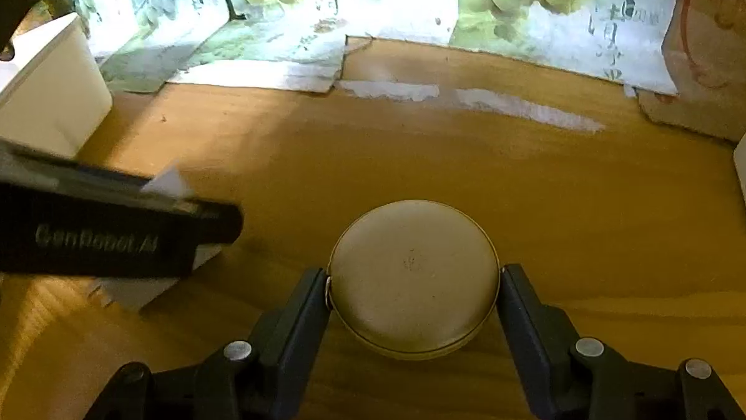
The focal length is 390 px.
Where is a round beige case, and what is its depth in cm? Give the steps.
Location: (414, 269)
Endpoints: (329, 279), (498, 279)
Size in the image = 498 - 329 = 169 px
Real size ≈ 4.8 cm
Depth = focal length * real size / size in the image = 390 * 4.8 / 169 = 11.1 cm
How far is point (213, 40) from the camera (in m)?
0.285
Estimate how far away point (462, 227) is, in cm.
11.4
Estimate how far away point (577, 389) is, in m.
0.063
